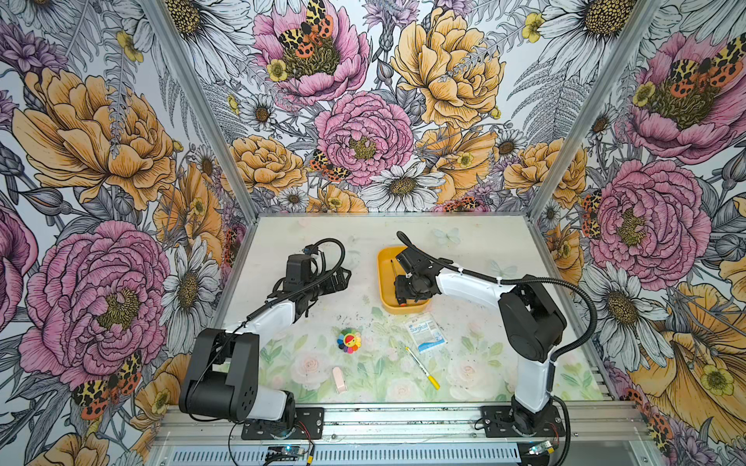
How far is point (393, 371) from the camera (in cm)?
84.2
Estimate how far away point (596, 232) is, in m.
0.925
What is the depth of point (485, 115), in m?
0.963
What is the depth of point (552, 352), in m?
0.546
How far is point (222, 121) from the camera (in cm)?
96.4
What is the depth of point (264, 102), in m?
0.920
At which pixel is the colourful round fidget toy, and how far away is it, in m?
(349, 340), 0.880 m
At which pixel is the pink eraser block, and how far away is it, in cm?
(337, 374), 80.5 cm
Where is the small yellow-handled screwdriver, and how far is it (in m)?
(433, 383), 0.815 m
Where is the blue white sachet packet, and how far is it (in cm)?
(426, 336), 90.5 cm
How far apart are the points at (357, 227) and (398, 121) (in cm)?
44.3
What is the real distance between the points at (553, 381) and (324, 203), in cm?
98.1
